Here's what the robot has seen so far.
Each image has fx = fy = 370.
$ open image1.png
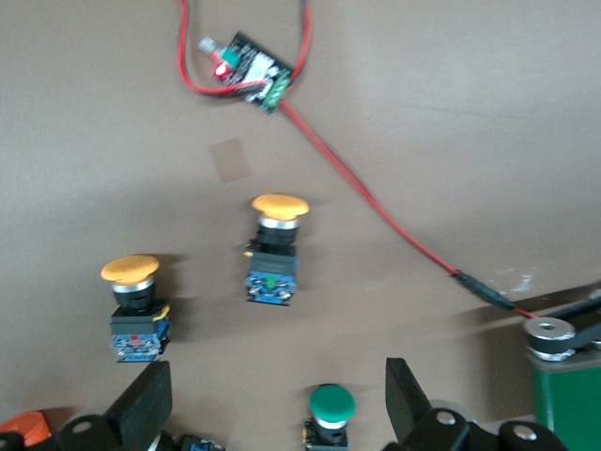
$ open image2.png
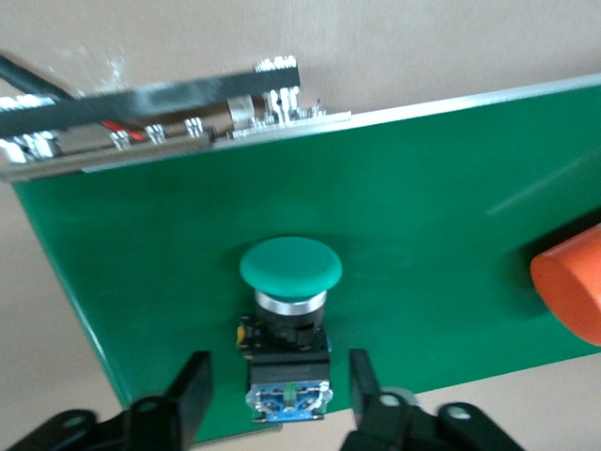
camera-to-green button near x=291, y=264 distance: 15 centimeters
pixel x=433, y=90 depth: 21 centimeters
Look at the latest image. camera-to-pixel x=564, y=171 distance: 16 centimeters
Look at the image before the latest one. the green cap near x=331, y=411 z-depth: 29 centimeters
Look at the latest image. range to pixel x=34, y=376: 25 centimeters
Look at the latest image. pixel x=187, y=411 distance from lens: 12 centimeters
